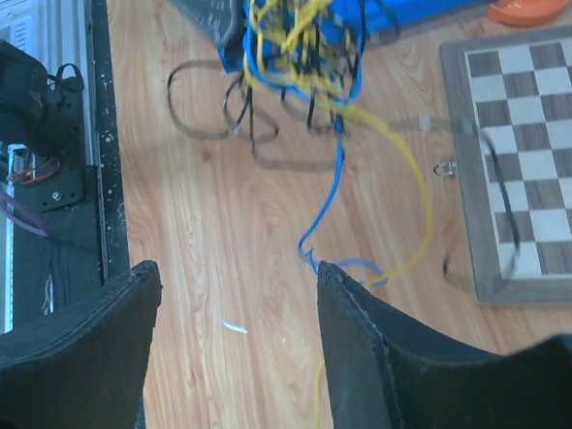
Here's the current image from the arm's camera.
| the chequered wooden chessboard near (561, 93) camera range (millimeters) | 415 |
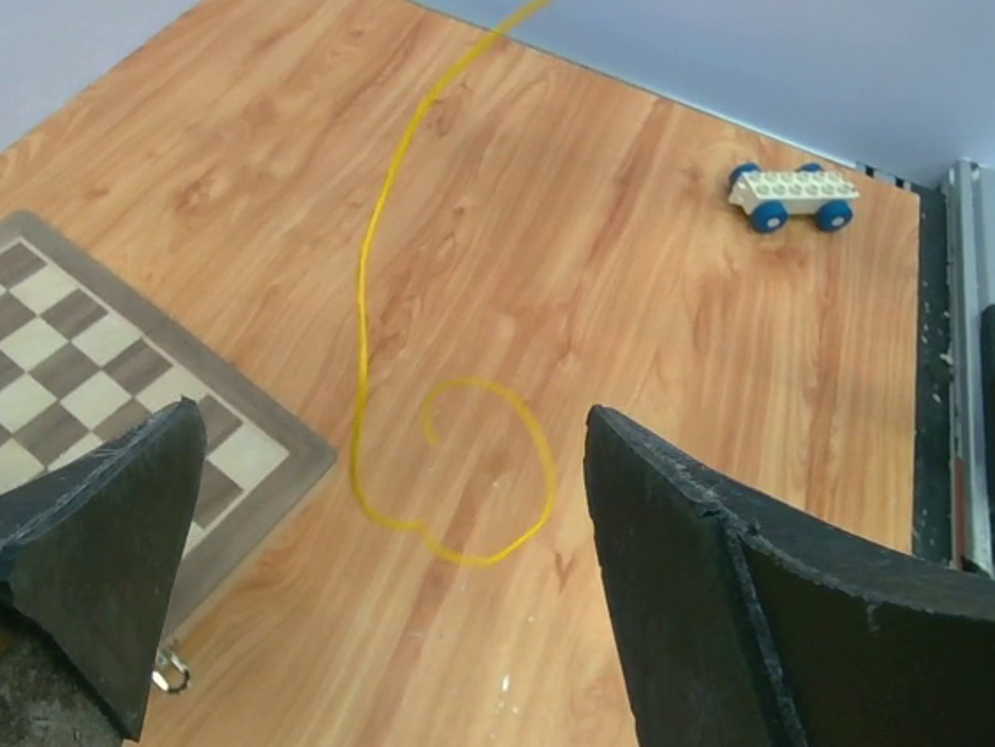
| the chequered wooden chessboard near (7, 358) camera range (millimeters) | 451 |
